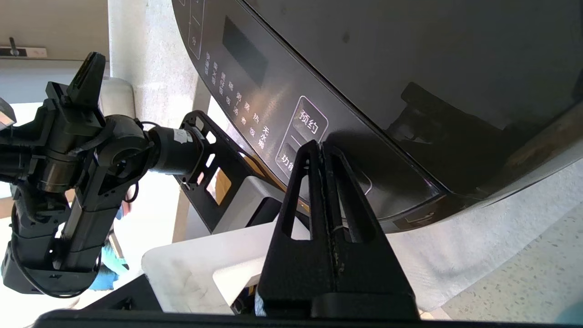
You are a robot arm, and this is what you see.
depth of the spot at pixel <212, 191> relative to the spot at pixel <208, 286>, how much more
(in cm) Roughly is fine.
28
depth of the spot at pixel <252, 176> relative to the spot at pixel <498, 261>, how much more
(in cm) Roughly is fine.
20
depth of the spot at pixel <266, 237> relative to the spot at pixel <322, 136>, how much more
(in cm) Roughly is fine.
22
